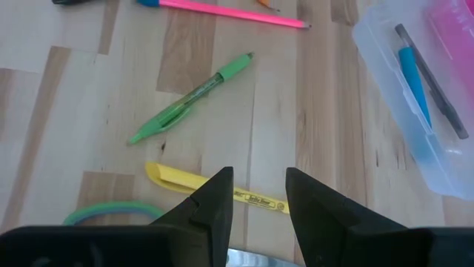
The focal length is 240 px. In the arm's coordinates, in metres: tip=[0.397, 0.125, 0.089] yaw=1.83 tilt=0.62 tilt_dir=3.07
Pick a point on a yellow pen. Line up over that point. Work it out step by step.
Yellow pen: at (173, 179)
Going straight down, the gripper lands at: (222, 182)
Offset right in the picture ≈ -0.041 m
Offset up in the picture ≈ 0.003 m
Picture right, in the arm's axes = (cos(yaw), sin(yaw)) = (cos(1.83), sin(1.83)) = (-0.256, 0.967)
Picture up, in the arm's axes = (-sin(yaw), cos(yaw)) = (-0.967, -0.256)
Move = offset right × picture right + offset up × picture up = -0.041 × (-0.256, 0.967) + 0.003 × (-0.967, -0.256) = (0.008, -0.040) m
Target = tip + move = (0.397, 0.125) + (0.008, -0.040) = (0.405, 0.085) m
Distance to move = √(0.008² + (-0.040)²) = 0.041 m
Lined up already (within 0.02 m)? 0.041 ≥ 0.02, so no
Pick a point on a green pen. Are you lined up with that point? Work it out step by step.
Green pen: at (175, 112)
Going straight down, the gripper lands at: (222, 182)
Offset right in the picture ≈ -0.044 m
Offset up in the picture ≈ 0.058 m
Picture right, in the arm's axes = (cos(yaw), sin(yaw)) = (cos(1.83), sin(1.83)) = (-0.256, 0.967)
Picture up, in the arm's axes = (-sin(yaw), cos(yaw)) = (-0.967, -0.256)
Move = offset right × picture right + offset up × picture up = -0.044 × (-0.256, 0.967) + 0.058 × (-0.967, -0.256) = (-0.045, -0.057) m
Target = tip + move = (0.397, 0.125) + (-0.045, -0.057) = (0.352, 0.068) m
Distance to move = √((-0.045)² + (-0.057)²) = 0.073 m
Lined up (within 0.02 m)? 0.073 ≥ 0.02, so no
